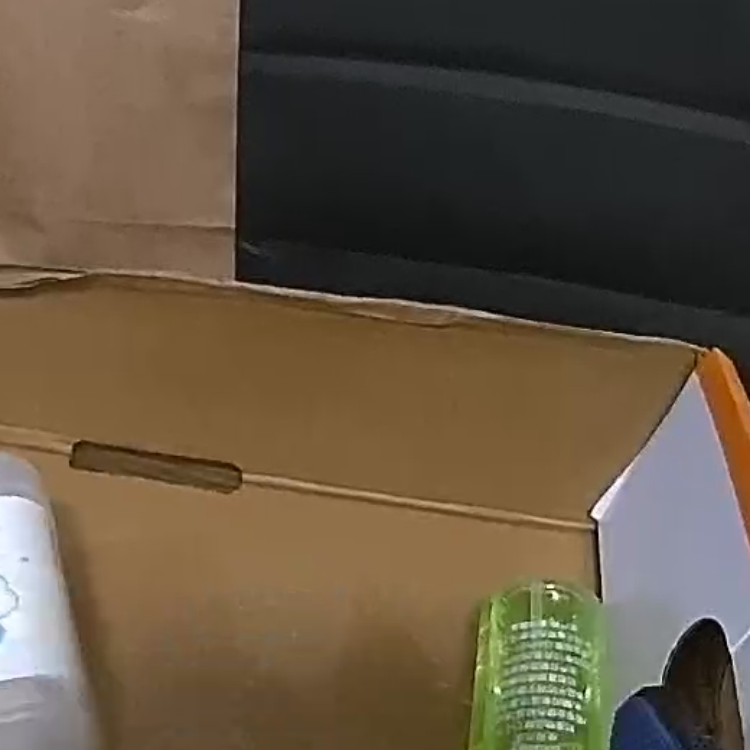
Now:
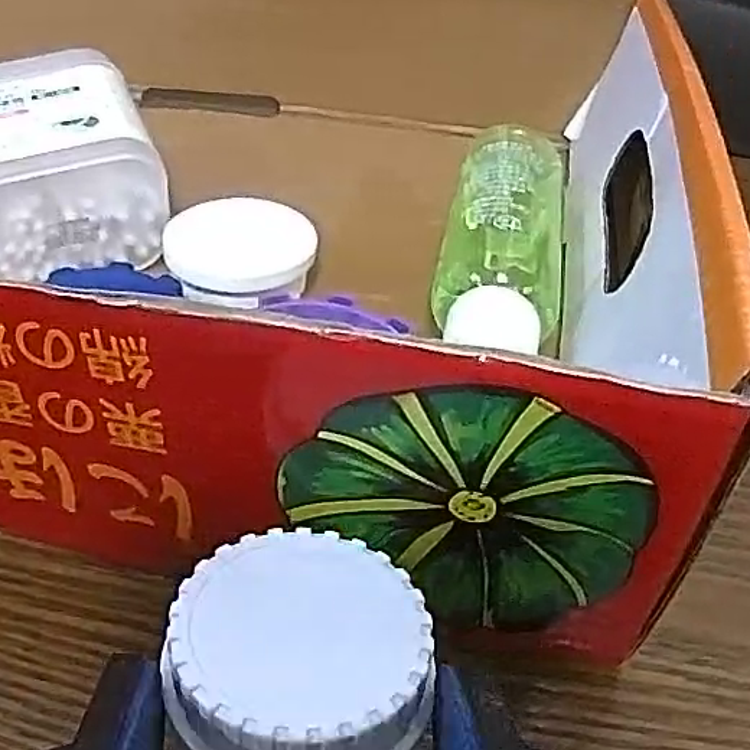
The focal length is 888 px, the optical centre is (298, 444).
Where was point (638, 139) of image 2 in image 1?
[711, 628]
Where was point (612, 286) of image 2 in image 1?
out of view
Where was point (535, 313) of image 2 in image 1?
out of view
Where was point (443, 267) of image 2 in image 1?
out of view
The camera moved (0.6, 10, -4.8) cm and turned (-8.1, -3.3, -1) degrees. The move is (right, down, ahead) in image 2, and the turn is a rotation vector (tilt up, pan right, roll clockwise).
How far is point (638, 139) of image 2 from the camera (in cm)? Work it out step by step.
Match in image 1: (711, 628)
Lens distortion: too large to triangulate
Estimated depth ≈ 21.5 cm
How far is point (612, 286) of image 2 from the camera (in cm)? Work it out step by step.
Match in image 1: out of view, so can't triangulate
Estimated depth ≈ 19.4 cm
